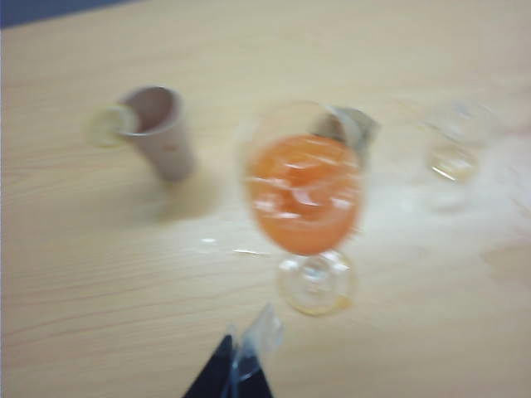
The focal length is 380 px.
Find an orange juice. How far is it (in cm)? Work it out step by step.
Location: (303, 178)
Edges: (295, 136), (318, 252)
Size in pixels = sqrt((318 - 295)^2 + (252 - 136)^2) = 118 px
Actual size: about 7.6 cm
Distance = focal length * actual size / size in pixels = 380 * 7.6 / 118 = 24.5 cm
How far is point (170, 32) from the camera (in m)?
0.636
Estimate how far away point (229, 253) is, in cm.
40.2
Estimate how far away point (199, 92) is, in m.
0.548
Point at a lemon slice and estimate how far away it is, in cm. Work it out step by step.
Location: (117, 120)
Edges: (91, 144), (130, 108)
Size in pixels = sqrt((130 - 91)^2 + (144 - 108)^2) = 53 px
Actual size: about 5.3 cm
Distance = focal length * actual size / size in pixels = 380 * 5.3 / 53 = 38.0 cm
